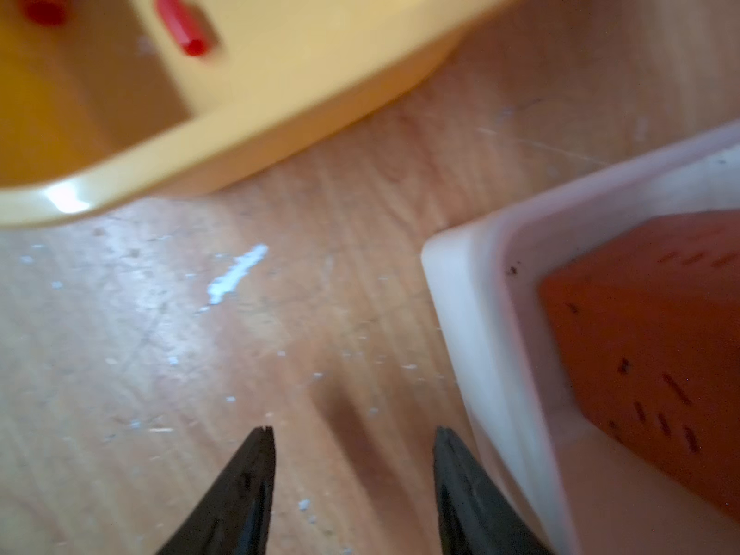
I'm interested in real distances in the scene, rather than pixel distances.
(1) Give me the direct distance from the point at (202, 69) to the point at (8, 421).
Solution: Roughly 5.5 in
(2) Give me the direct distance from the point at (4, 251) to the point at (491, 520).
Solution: Roughly 6.6 in
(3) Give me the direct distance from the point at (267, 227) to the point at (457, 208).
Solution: Roughly 2.8 in
